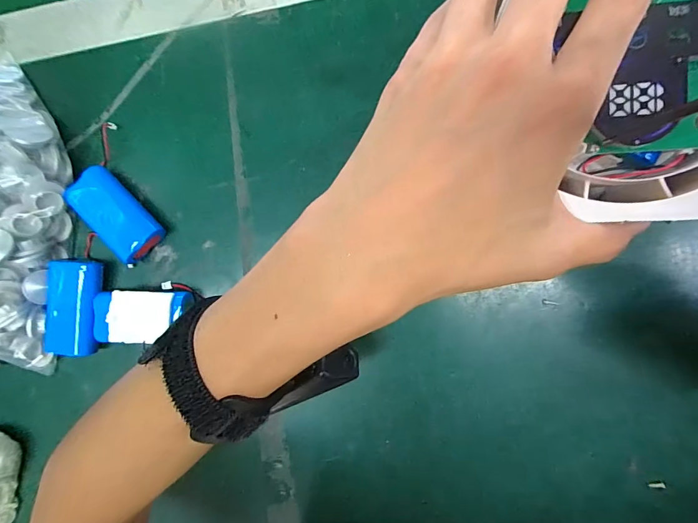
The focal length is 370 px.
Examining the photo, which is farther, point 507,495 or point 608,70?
point 507,495

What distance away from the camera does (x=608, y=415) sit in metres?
0.24

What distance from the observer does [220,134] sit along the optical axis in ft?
0.88

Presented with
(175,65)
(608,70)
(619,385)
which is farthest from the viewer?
(175,65)

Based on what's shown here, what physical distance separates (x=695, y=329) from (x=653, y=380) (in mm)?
41

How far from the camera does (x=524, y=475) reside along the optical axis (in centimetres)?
24.8

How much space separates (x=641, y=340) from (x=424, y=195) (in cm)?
21.6

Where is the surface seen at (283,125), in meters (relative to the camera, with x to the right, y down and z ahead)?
(-0.046, -0.096, 0.263)

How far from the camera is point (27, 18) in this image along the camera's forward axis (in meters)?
0.28

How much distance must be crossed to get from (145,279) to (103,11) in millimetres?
202

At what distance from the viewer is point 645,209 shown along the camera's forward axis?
15.2 centimetres

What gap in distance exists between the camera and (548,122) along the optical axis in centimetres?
12.1

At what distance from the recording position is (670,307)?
0.24 m

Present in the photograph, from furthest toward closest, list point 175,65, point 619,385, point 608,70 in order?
point 175,65, point 619,385, point 608,70

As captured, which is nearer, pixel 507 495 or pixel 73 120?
pixel 507 495

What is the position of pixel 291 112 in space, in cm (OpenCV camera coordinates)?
(-4.0, -10.5, 26.3)

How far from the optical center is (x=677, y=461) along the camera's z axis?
0.24 meters

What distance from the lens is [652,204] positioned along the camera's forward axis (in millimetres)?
152

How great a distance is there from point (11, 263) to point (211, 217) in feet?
0.46

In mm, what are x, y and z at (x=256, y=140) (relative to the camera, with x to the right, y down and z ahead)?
(-66, -86, 265)

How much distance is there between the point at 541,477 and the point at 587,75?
9.63 inches

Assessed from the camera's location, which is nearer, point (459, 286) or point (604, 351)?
point (459, 286)

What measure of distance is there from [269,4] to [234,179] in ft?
0.41
